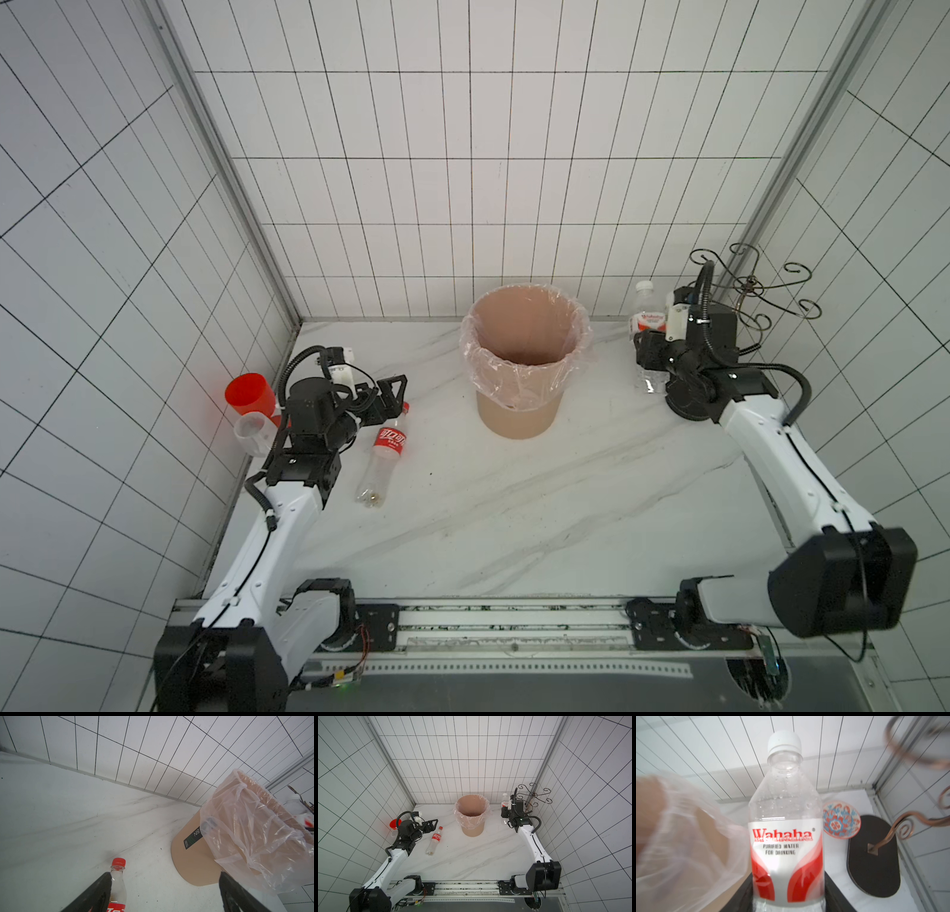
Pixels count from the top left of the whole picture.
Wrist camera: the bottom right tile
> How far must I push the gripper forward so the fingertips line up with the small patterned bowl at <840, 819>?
Something like 28.2 centimetres.
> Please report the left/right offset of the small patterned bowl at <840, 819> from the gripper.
Close to 18.0 centimetres to the right.
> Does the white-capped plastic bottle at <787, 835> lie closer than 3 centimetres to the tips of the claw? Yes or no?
no
